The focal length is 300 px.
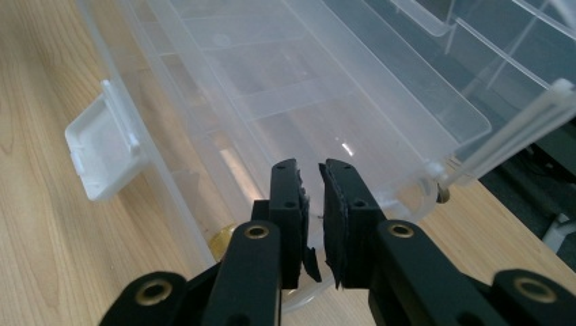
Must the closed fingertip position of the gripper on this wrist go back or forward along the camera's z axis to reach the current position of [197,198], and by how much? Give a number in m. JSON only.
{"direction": "forward", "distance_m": 0.165}

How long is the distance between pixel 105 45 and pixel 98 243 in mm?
153

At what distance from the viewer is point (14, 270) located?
0.206 meters

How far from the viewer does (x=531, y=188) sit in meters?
1.545

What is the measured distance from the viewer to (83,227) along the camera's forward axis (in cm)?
23.5

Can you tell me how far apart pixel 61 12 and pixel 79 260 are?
12.95 inches

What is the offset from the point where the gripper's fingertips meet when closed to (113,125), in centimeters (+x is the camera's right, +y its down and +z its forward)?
(-12.9, -3.5, 9.0)

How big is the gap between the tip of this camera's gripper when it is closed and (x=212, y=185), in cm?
19.6

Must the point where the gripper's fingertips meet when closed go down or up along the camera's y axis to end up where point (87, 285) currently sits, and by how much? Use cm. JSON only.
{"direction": "down", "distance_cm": 8.1}

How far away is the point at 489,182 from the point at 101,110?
5.639 feet

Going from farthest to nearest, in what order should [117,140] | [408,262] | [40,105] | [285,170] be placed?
[40,105], [117,140], [285,170], [408,262]

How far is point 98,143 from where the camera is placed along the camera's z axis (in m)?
0.206

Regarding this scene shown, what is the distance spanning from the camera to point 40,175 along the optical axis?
9.75 inches

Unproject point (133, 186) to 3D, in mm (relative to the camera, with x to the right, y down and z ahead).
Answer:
(-138, 21, 266)

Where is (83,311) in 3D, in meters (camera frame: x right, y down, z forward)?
(-0.142, 0.103, 0.204)

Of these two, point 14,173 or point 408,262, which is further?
point 14,173

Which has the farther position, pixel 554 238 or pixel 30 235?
pixel 554 238

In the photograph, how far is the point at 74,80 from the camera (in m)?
0.314

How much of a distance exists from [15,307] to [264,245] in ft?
0.754

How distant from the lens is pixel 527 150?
1712mm

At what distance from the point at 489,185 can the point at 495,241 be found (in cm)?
134.3

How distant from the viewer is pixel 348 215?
79 millimetres

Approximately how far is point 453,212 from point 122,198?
1.214ft

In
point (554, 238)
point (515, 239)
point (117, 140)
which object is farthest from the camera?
point (554, 238)

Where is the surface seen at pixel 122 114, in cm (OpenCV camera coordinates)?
(-10.6, -3.2, 18.9)

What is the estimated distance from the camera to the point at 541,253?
0.373m

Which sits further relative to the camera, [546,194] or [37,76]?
[546,194]
